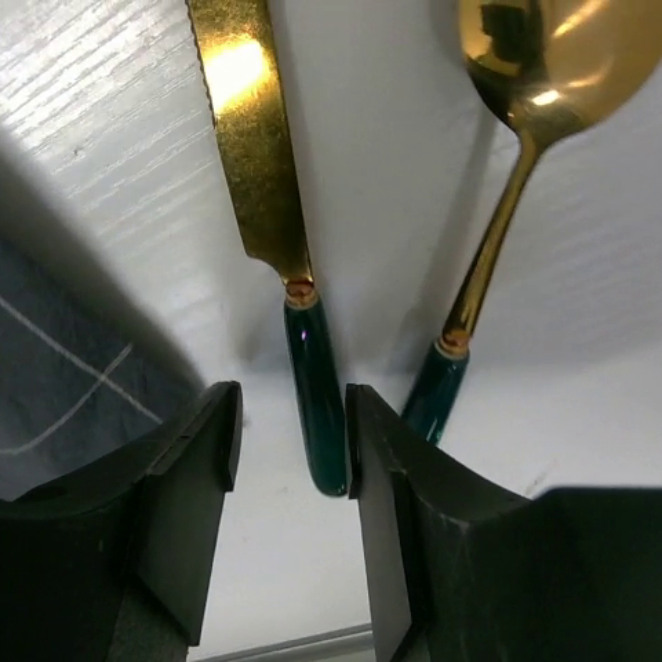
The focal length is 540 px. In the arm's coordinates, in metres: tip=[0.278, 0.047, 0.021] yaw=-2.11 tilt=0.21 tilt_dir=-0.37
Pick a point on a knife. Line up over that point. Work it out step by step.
Knife: at (232, 28)
Where the gripper would land: (292, 389)
Gap right in the image ≈ -0.009 m
Gap up in the image ≈ 0.090 m
Image right, in the arm's axes = (cos(yaw), sin(yaw)) = (cos(-2.11), sin(-2.11)) = (-0.513, -0.858)
Image up, in the arm's axes = (-sin(yaw), cos(yaw)) = (0.858, -0.513)
Move = gap right * image right + gap up * image up = -0.009 * (-0.513, -0.858) + 0.090 * (0.858, -0.513) = (0.082, -0.038) m
Target = tip + move = (0.278, 0.047) + (0.082, -0.038) = (0.360, 0.009) m
Distance to move = sqrt(0.082^2 + (-0.038)^2) = 0.090 m
Lined up before the move (within 0.02 m)? 0.090 >= 0.02, so no
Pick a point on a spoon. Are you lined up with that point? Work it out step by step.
Spoon: at (553, 65)
Where the gripper would land: (292, 389)
Gap right in the image ≈ 0.049 m
Gap up in the image ≈ 0.084 m
Image right, in the arm's axes = (cos(yaw), sin(yaw)) = (cos(-2.11), sin(-2.11)) = (-0.513, -0.858)
Image up, in the arm's axes = (-sin(yaw), cos(yaw)) = (0.858, -0.513)
Move = gap right * image right + gap up * image up = 0.049 * (-0.513, -0.858) + 0.084 * (0.858, -0.513) = (0.047, -0.085) m
Target = tip + move = (0.278, 0.047) + (0.047, -0.085) = (0.325, -0.038) m
Distance to move = sqrt(0.047^2 + (-0.085)^2) = 0.097 m
Lined up (within 0.02 m)? 0.097 >= 0.02, so no
